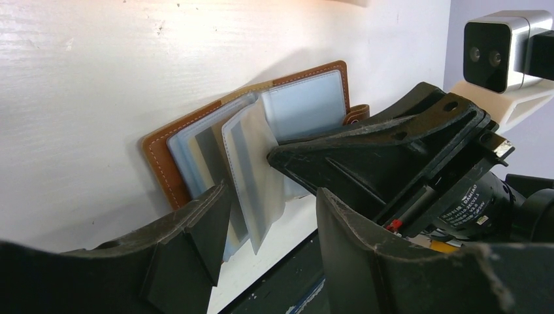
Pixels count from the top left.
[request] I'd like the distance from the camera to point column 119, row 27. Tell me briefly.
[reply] 13.3 cm, roughly.
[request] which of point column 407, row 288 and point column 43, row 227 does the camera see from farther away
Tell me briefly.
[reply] Point column 43, row 227 is deeper.
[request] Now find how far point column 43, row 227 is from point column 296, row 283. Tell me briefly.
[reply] Close to 22.4 cm.
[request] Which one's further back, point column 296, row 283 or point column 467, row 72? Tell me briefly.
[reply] Point column 296, row 283 is the more distant one.
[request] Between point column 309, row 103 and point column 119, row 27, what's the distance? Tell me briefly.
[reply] ~12.8 cm
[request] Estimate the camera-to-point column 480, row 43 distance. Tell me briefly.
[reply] Somewhere near 17.7 cm.
